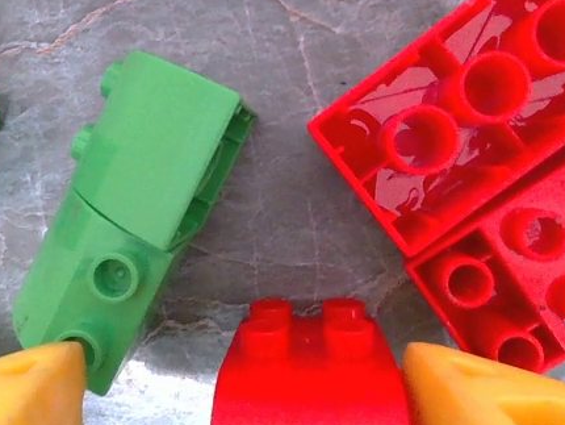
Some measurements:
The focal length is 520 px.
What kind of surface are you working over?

A grey, stone-like surface with pale veins

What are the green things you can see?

They are toy building bricks.

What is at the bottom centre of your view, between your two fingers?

It is a red toy building brick with studs on top.

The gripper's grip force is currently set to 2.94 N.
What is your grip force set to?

2.94 N

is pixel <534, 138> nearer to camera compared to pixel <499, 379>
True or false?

False

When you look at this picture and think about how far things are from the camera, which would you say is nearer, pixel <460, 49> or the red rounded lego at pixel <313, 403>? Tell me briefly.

The red rounded lego at pixel <313, 403> sits closer.

